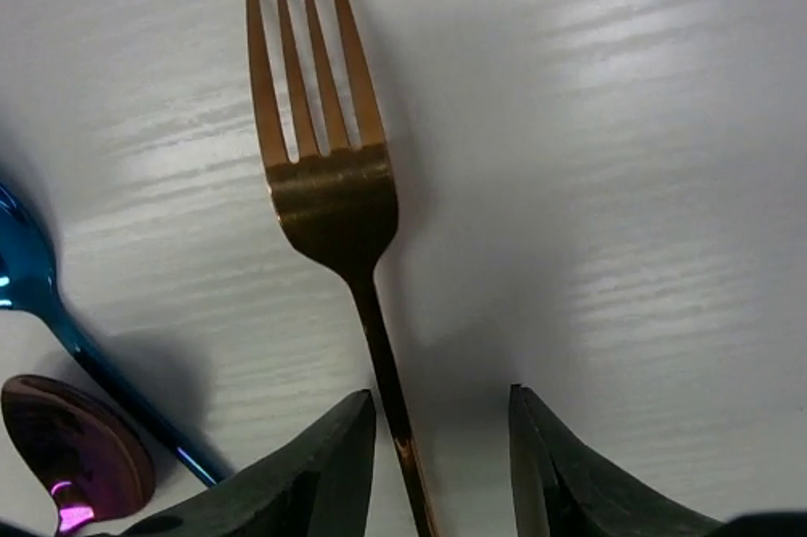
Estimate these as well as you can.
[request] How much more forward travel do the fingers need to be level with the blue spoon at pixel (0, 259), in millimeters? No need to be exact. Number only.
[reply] 16
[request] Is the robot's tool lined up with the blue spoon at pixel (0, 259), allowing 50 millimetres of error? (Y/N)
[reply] N
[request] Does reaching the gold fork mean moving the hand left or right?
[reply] left
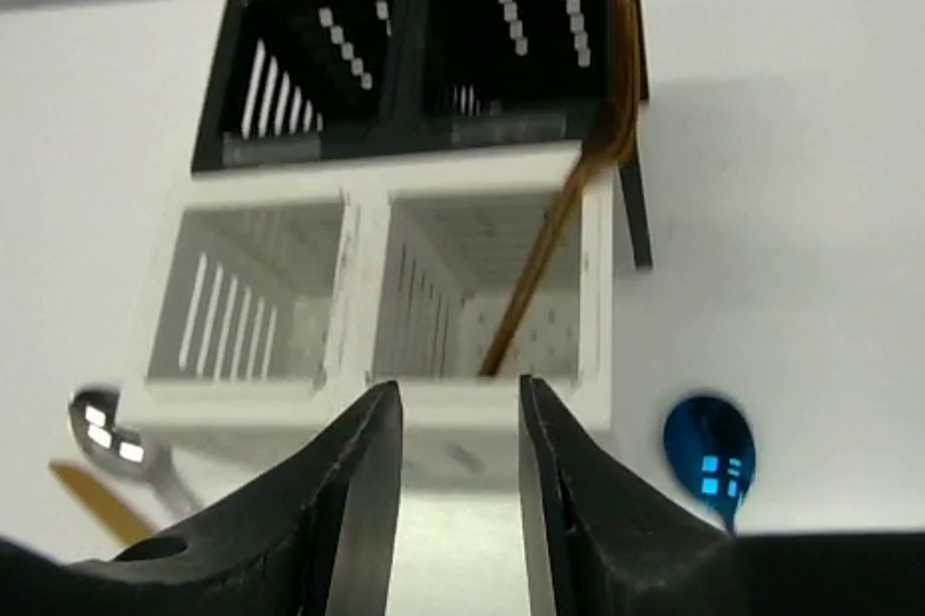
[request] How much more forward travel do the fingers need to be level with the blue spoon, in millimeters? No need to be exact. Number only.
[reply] 88
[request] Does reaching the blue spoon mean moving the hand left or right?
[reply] right
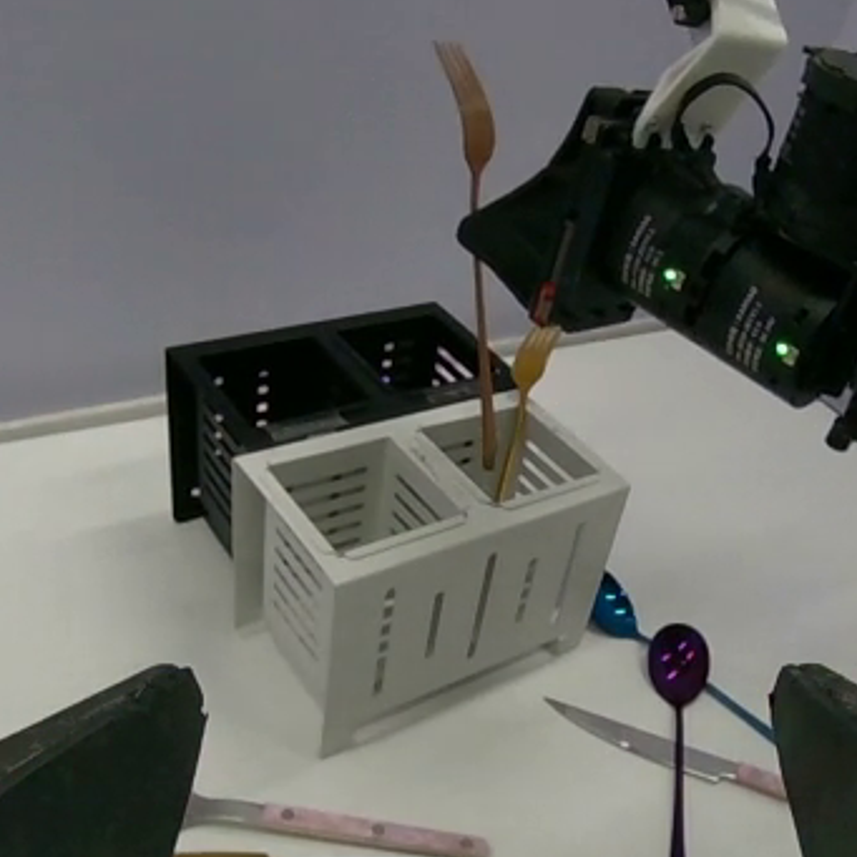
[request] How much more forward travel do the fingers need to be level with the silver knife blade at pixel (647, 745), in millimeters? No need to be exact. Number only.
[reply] 207
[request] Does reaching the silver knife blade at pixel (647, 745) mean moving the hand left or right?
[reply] right
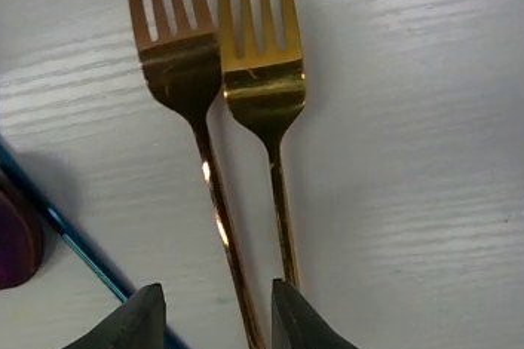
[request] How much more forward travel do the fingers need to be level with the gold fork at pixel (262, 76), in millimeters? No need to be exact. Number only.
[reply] 61
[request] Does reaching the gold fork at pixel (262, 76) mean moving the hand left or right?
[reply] right
